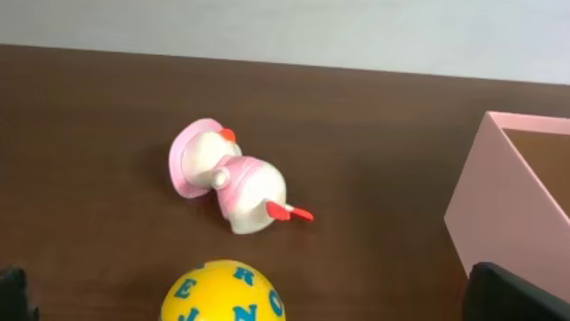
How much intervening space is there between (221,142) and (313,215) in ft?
0.31

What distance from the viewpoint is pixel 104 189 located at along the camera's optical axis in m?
0.37

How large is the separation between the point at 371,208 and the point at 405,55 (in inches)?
12.04

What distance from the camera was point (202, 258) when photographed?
0.32m

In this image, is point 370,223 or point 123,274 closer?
point 123,274

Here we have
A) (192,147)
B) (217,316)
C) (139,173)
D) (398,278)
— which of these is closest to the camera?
(217,316)

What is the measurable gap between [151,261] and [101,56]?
363mm

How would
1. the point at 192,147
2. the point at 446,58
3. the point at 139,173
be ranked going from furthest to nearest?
1. the point at 446,58
2. the point at 139,173
3. the point at 192,147

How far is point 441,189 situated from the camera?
0.42 meters

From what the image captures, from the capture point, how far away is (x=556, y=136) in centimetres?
33.4

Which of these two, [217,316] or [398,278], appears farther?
[398,278]

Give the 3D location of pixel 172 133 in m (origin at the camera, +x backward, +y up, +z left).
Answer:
(-0.445, 0.027, 0.112)

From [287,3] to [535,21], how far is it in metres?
0.33

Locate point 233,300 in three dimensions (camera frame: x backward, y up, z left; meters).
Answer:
(-0.231, -0.070, 0.026)

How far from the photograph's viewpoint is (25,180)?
366 mm

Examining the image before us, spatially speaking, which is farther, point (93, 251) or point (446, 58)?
point (446, 58)

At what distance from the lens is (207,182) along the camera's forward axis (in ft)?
1.15

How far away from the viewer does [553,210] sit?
0.25 metres

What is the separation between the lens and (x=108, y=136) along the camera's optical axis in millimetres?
431

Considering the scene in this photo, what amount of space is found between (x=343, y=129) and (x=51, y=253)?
0.997 feet

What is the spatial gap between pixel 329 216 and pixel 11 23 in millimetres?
491

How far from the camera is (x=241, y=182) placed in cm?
33.0

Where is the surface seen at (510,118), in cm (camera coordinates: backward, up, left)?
(-33.1, 3.0, -15.9)
